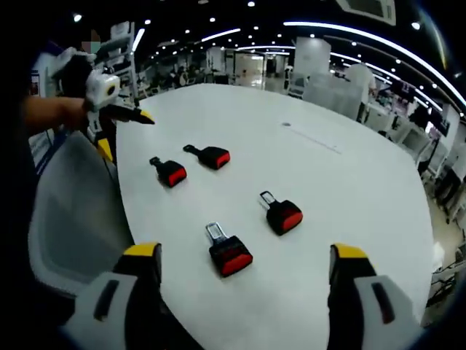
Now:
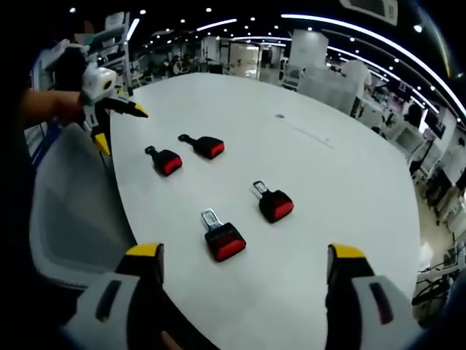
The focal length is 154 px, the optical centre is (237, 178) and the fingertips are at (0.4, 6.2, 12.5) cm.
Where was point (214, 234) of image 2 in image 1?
[219, 248]
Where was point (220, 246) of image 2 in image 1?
[225, 261]
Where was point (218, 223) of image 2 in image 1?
[223, 236]
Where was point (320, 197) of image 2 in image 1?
[329, 205]
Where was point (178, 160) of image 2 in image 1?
[182, 171]
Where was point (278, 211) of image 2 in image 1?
[287, 222]
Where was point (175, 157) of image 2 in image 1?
[180, 168]
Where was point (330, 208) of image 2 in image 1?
[339, 215]
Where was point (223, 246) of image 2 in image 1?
[228, 260]
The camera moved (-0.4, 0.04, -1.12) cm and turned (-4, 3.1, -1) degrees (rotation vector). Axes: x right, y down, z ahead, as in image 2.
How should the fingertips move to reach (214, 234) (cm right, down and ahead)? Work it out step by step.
Same point in image 1: (219, 248)
Lens distortion: small
Corrected for the turn = (219, 248) rotated by (4, -3.1, 1) degrees = (210, 236)
Disparity in x = 210 − 214 = -4 px, too small to triangulate
Estimated depth ≈ 21.4 cm
Right of the camera ≈ -3.4 cm
Down from the camera ≈ 8.2 cm
Offset = (right, down, depth) − fingertips = (-3.4, 8.2, 21.4) − (0.4, 6.2, 12.5) = (-3.8, 2.0, 8.9) cm
Would closing now pinch that exact spot? no
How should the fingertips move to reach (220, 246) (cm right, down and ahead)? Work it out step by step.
Same point in image 1: (225, 261)
Lens distortion: too large to triangulate
Estimated depth ≈ 20.0 cm
Right of the camera ≈ -2.4 cm
Down from the camera ≈ 9.6 cm
Offset = (right, down, depth) − fingertips = (-2.4, 9.6, 20.0) − (0.4, 6.2, 12.5) = (-2.8, 3.4, 7.5) cm
Would closing now pinch that exact spot? no
